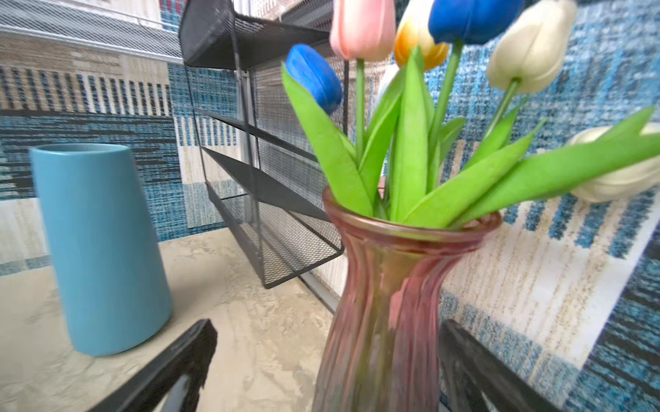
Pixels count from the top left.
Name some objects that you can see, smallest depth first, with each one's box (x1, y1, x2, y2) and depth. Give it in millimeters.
- artificial tulip: [428, 0, 524, 44], 94 mm
- artificial tulip: [330, 0, 396, 61], 116 mm
- artificial tulip: [487, 0, 577, 93], 116 mm
- artificial tulip: [394, 0, 450, 71], 133 mm
- artificial tulip: [286, 44, 342, 115], 146 mm
- pink glass vase: [313, 189, 502, 412], 152 mm
- blue ceramic vase: [31, 144, 172, 356], 248 mm

